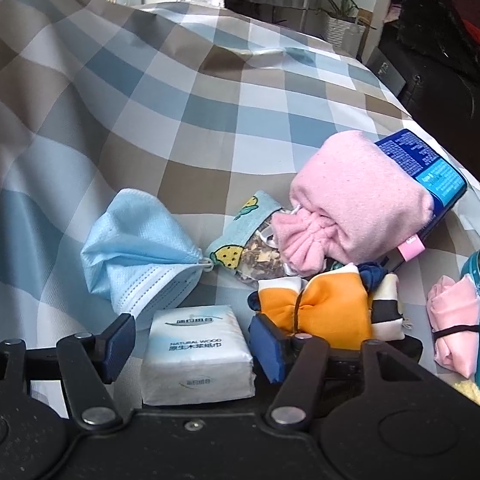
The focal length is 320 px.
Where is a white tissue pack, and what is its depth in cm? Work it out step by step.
Position in the image: (197, 359)
Endpoints: (143, 359), (249, 351)
Size in the image = sqrt((249 - 143)^2 + (359 - 351)^2) = 106 px
Physical size: about 4.2 cm
Distance from the camera = focal length * physical size / size in the image = 320 * 4.2 / 106 = 12.7 cm
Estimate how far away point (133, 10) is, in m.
0.358
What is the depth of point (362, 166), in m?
0.180
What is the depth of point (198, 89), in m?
0.386
